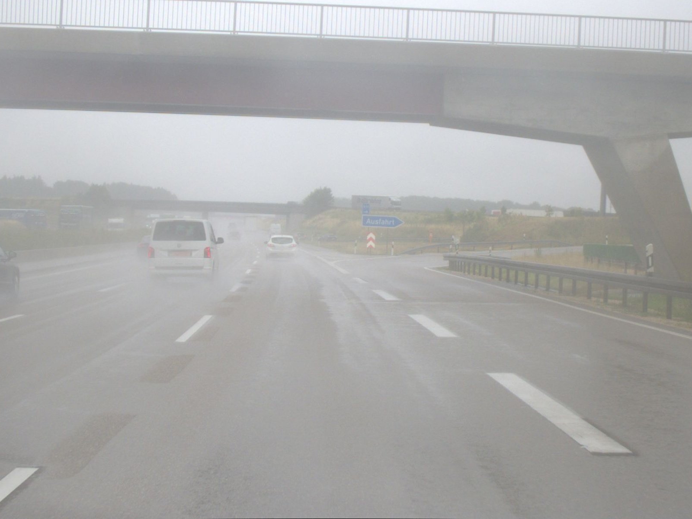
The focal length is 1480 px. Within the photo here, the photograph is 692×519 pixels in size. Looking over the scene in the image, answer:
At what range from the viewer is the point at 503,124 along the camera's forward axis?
145ft

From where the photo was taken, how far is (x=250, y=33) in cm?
4226

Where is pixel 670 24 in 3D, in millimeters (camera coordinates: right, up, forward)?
(9295, 6698, 42590)

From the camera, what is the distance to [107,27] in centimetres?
4204

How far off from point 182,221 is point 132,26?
610cm

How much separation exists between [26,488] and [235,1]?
34.5 m

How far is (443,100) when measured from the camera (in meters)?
43.8

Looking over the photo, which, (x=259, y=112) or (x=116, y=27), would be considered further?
(x=259, y=112)

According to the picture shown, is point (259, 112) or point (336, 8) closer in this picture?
point (336, 8)

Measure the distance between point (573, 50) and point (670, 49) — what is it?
9.13ft

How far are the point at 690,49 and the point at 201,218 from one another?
14.8 meters

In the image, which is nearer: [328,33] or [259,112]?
[328,33]

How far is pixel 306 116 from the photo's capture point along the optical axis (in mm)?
46912

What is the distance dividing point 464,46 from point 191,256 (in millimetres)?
9829

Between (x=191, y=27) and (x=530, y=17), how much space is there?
9728mm

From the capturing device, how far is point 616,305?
33.2 metres

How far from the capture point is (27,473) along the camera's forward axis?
373 inches

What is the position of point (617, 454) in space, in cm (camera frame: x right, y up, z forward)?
(195, -139, 1066)

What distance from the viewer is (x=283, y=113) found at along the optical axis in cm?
4663

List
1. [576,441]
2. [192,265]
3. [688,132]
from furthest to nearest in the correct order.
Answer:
[688,132], [192,265], [576,441]

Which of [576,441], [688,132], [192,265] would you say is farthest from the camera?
[688,132]

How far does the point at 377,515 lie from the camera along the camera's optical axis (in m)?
8.13

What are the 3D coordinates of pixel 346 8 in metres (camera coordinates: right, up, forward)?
(0.02, 7.06, 42.01)
